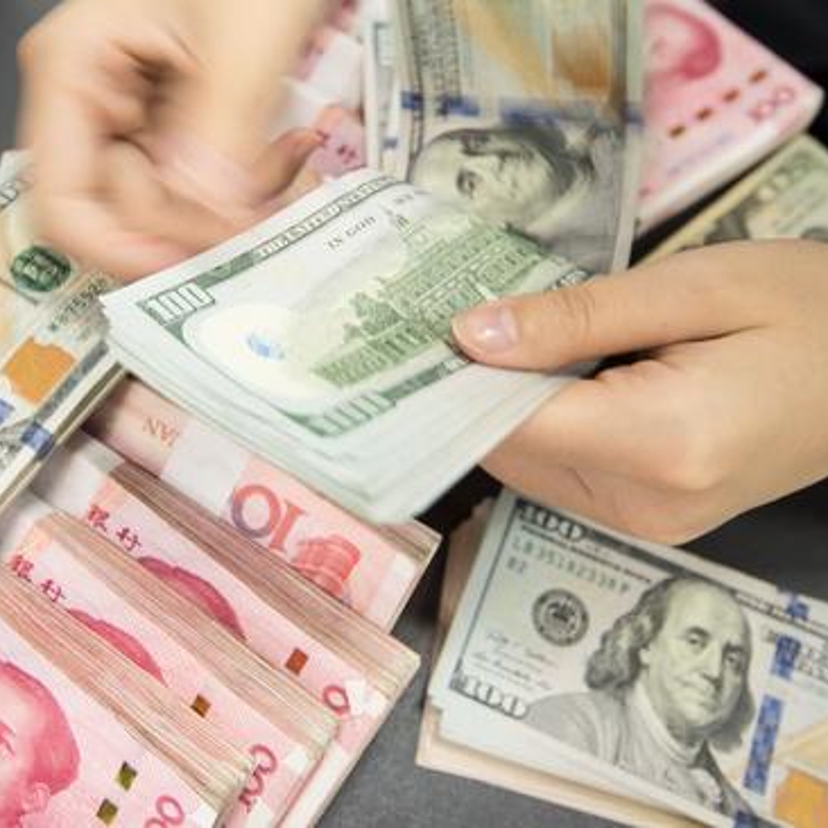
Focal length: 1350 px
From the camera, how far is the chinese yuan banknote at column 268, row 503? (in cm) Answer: roughly 28.9 cm
